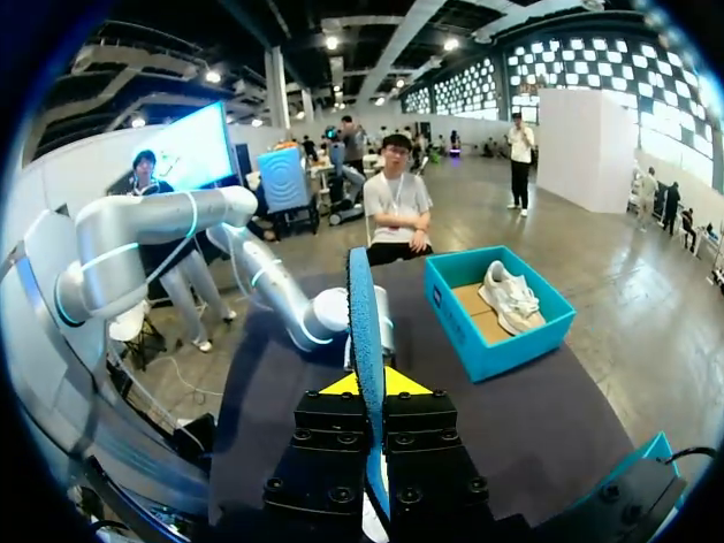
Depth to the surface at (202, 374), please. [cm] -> Approximately 148.0 centimetres.
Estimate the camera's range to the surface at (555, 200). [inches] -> Approximately 154.8 inches.
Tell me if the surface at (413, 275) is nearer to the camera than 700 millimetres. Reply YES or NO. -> NO.
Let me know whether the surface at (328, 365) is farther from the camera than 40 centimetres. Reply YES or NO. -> YES.
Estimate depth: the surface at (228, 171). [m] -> Approximately 1.623 metres.
